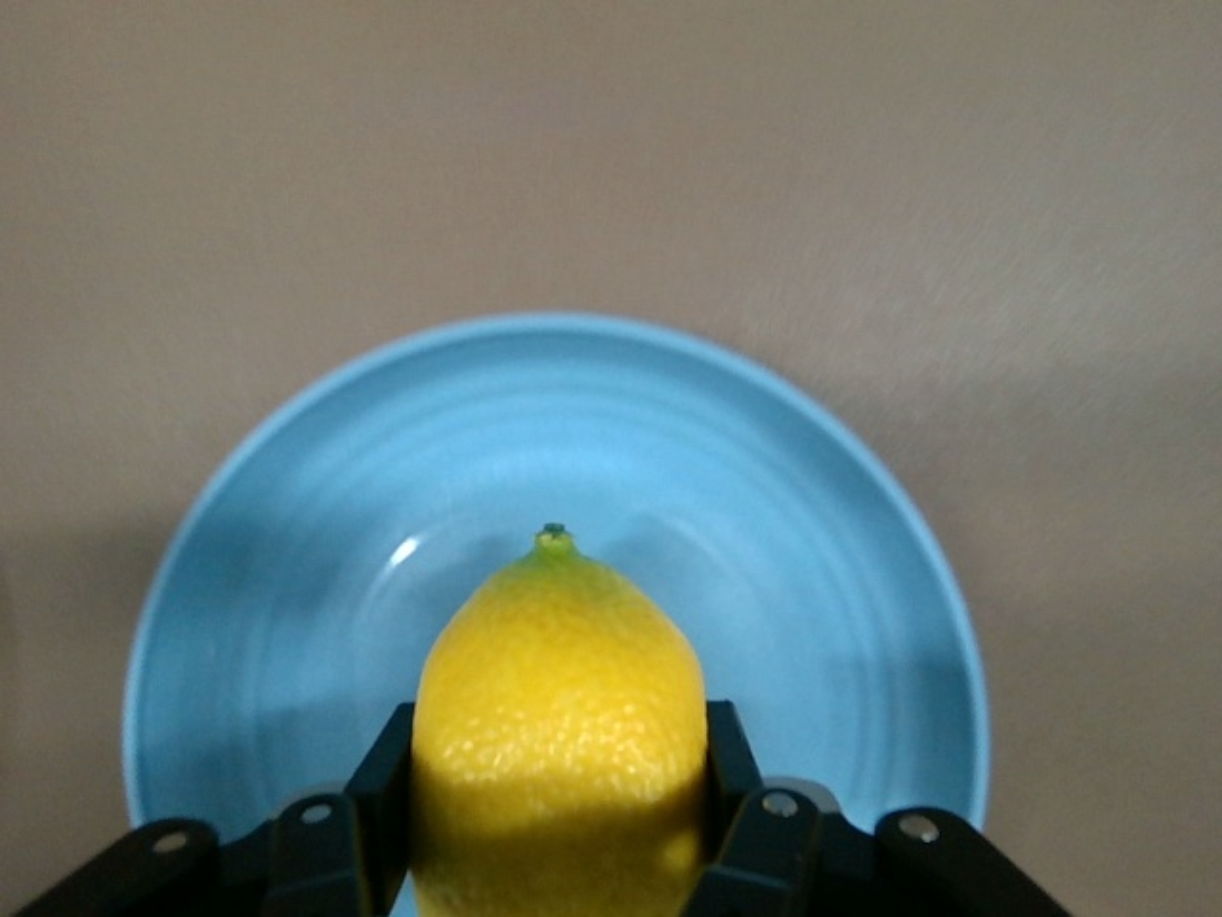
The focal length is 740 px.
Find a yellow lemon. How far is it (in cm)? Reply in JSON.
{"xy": [558, 690], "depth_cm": 12.7}
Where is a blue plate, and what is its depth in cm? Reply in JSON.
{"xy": [783, 537], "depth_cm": 17.7}
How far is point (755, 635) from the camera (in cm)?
18.0
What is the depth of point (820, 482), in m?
0.171
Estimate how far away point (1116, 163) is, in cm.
18.5
